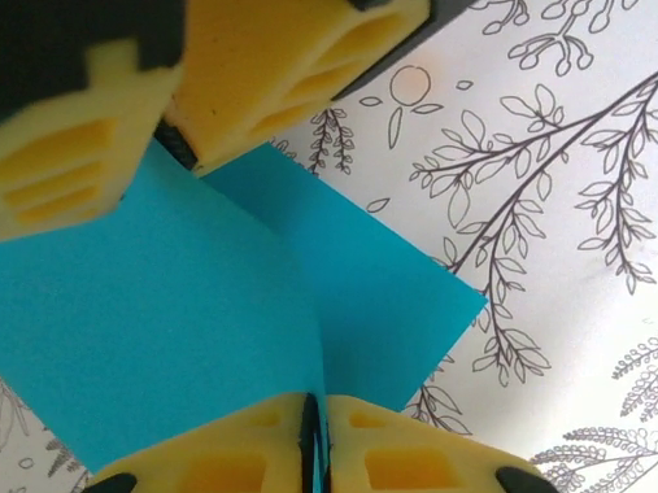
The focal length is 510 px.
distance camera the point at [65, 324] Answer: About 136 millimetres.
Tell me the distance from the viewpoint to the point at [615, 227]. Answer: About 105 millimetres.
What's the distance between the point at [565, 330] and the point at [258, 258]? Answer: About 70 millimetres.
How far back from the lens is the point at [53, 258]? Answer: About 133 millimetres.
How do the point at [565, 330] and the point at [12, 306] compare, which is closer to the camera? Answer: The point at [565, 330].
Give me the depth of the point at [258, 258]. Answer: About 122 millimetres.
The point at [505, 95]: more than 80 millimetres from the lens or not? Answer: Yes.
